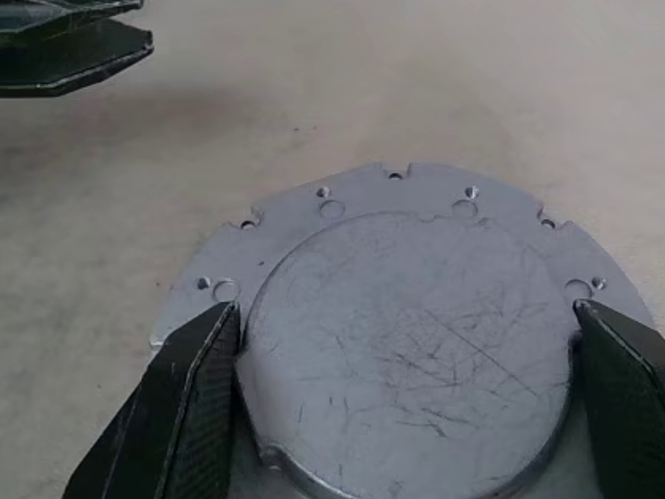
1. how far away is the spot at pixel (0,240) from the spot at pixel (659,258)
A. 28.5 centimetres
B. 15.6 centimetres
B
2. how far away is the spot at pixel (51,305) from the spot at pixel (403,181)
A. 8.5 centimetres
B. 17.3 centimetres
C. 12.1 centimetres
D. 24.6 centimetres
A
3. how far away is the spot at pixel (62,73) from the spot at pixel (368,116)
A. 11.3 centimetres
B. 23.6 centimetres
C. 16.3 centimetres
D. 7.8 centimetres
D
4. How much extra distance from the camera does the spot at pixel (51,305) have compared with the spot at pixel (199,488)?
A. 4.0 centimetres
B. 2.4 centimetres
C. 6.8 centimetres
C
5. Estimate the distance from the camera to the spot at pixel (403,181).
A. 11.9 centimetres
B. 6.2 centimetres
A
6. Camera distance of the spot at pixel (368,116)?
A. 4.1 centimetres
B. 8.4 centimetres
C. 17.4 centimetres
C
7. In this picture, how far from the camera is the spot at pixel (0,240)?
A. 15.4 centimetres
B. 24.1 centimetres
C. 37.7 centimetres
A
